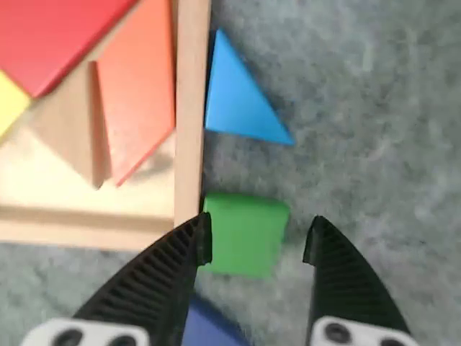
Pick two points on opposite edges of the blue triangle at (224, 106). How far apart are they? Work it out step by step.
Actual span ≈ 2.3 cm
Endpoints: (205, 119), (257, 85)
Apparent span = √((257 − 205)² + (119 − 85)²) = 62 px
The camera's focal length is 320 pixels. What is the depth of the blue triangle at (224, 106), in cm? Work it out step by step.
Depth = focal length × actual span / apparent span = 320 × 2.3 / 62 = 11.9 cm
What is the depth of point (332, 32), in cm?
11.8
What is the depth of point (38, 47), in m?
0.118
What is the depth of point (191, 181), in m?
0.133
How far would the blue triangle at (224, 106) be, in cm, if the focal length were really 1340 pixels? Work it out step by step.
Depth = focal length × actual span / apparent span = 1340 × 2.3 / 62 = 49.7 cm
